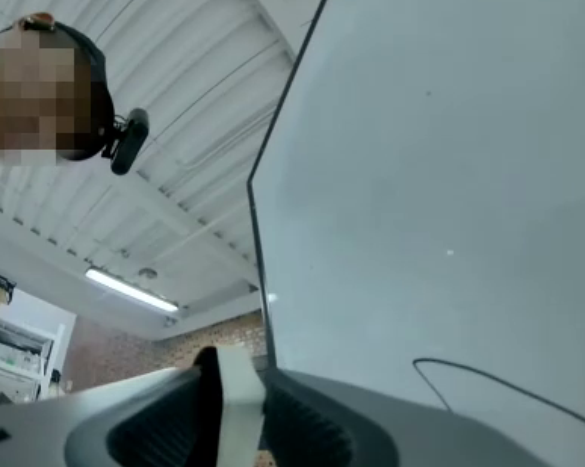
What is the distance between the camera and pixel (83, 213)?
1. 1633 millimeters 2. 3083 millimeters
1
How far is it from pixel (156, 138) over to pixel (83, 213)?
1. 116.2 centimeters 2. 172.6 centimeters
1
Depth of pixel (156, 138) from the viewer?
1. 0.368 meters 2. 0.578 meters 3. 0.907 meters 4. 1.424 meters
4
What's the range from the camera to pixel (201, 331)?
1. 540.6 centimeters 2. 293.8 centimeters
2
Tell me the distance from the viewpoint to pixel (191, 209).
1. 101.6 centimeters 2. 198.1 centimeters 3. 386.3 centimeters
2
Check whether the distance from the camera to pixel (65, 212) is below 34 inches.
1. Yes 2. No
2
